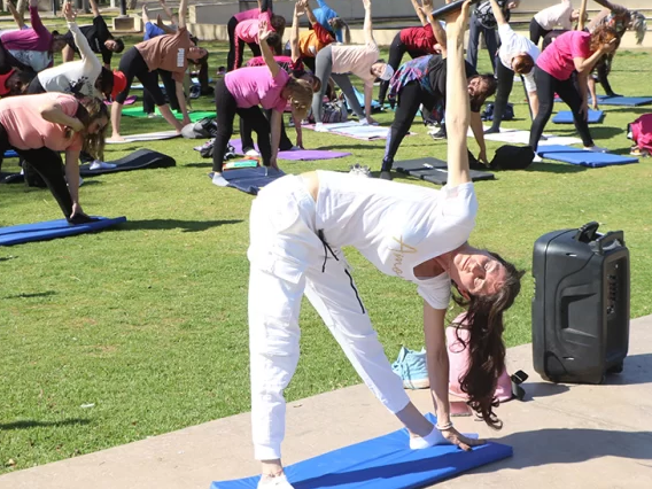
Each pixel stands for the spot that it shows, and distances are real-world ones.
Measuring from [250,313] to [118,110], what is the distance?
431 inches

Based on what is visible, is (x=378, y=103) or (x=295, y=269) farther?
(x=378, y=103)

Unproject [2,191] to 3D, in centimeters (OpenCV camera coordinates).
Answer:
(-352, -58, 1103)

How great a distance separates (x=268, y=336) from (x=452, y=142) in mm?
990

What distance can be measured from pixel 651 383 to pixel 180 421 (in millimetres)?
2359

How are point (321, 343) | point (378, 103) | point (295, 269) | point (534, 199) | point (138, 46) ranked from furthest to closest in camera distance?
point (378, 103), point (138, 46), point (534, 199), point (321, 343), point (295, 269)

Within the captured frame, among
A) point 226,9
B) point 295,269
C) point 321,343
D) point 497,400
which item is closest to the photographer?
point 295,269

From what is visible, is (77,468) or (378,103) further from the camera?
(378,103)

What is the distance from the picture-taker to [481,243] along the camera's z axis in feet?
26.7

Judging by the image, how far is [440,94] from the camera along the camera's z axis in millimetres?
11025

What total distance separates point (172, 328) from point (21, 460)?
1932 millimetres

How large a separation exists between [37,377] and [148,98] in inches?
481

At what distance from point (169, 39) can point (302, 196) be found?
36.3ft

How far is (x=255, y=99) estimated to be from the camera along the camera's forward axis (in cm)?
1089

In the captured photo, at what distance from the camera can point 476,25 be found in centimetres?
1721

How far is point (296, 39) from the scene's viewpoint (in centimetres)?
1563

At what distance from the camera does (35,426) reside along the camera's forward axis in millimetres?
4684

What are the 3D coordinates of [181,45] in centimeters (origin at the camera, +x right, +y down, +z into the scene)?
(-204, -282, 1423)

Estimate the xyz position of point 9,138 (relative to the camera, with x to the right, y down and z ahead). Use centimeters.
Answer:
(-264, -89, 845)

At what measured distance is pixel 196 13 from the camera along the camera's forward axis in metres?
35.8

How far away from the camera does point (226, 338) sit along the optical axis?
597 centimetres

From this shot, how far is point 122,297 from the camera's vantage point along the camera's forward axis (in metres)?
6.90

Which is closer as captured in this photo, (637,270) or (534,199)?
(637,270)
